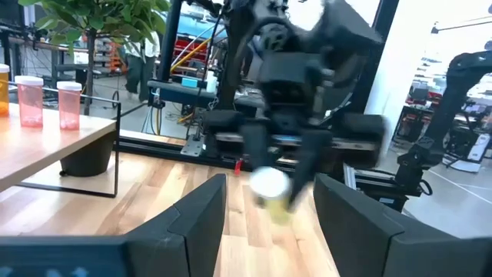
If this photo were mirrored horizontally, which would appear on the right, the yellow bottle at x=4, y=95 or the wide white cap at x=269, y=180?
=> the yellow bottle
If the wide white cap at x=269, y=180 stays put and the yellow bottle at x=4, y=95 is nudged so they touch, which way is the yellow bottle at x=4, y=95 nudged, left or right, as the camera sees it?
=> right
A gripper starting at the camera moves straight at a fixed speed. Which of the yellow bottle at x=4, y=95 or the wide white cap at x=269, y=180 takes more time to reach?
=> the yellow bottle
